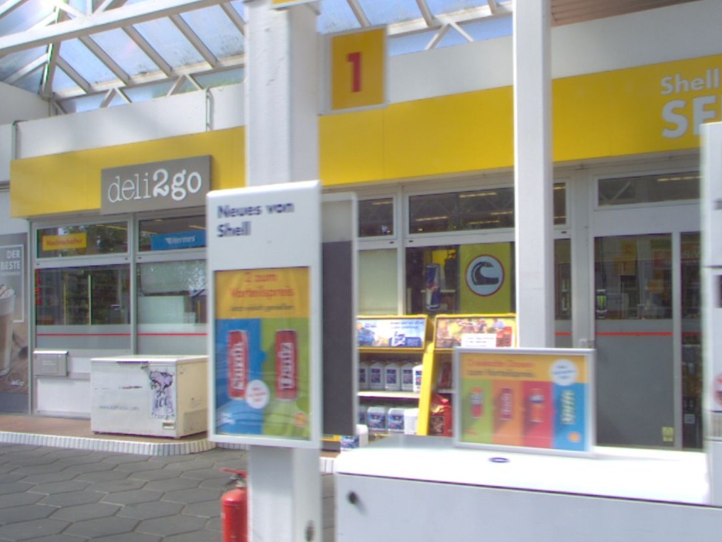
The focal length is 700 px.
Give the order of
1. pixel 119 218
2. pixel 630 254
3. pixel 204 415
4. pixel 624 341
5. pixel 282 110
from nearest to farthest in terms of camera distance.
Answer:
pixel 282 110, pixel 624 341, pixel 204 415, pixel 119 218, pixel 630 254

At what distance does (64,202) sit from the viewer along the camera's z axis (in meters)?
9.90

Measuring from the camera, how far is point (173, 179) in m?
9.04

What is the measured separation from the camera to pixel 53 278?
37.5 ft

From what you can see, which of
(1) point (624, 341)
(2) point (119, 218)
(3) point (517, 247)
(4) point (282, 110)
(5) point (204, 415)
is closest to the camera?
(4) point (282, 110)

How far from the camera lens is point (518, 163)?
6.50 m

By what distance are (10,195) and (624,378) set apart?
9165 mm

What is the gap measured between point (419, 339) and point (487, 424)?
3.51ft

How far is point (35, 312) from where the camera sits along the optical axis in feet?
34.6

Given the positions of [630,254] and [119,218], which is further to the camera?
[630,254]

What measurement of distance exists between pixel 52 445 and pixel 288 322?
23.5 ft

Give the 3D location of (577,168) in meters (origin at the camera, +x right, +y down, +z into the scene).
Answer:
(2.22, -1.00, 7.13)

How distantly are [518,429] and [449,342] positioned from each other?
108 cm

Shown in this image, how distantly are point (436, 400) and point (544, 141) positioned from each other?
8.45 feet

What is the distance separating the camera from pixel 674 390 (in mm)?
6621

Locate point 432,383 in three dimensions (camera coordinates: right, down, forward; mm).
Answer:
(715, 1079, 6841)

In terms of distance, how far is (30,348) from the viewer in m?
10.5

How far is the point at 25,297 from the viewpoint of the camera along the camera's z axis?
10606 mm

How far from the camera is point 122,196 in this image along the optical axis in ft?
30.8

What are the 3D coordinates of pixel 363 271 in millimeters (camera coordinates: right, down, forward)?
(14, 1, 2620)

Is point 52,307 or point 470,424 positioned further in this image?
point 52,307

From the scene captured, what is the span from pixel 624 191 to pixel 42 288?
8.85 meters

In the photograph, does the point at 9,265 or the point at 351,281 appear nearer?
the point at 351,281
